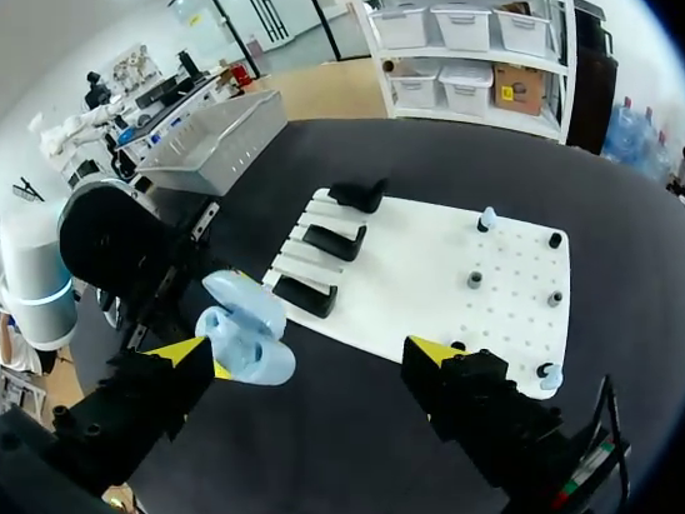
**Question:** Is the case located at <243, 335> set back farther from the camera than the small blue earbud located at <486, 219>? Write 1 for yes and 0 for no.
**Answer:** 0

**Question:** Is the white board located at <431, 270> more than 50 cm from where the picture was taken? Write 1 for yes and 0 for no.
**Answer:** 0

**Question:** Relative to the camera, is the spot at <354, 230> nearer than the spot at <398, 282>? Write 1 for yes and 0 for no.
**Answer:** 0

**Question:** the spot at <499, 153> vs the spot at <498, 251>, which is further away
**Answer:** The spot at <499, 153>.

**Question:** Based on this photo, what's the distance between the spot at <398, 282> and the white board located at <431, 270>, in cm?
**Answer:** Approximately 3.2 cm.

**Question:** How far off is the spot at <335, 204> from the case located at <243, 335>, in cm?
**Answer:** Approximately 21.7 cm.

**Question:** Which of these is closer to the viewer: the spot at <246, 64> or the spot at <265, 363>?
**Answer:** The spot at <265, 363>.

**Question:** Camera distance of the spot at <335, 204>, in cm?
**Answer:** Approximately 29.8 cm.

